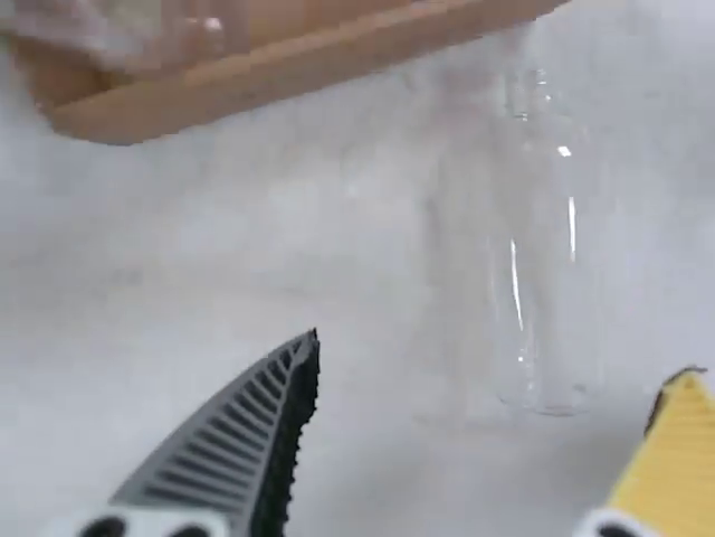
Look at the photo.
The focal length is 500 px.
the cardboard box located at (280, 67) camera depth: 139 mm.
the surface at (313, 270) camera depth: 192 mm.
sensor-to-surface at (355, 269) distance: 193 mm.
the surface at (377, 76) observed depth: 187 mm.
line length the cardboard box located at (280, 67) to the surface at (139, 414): 136 mm.
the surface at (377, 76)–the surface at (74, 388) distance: 161 mm.
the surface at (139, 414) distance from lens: 191 mm.
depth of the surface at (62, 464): 189 mm.
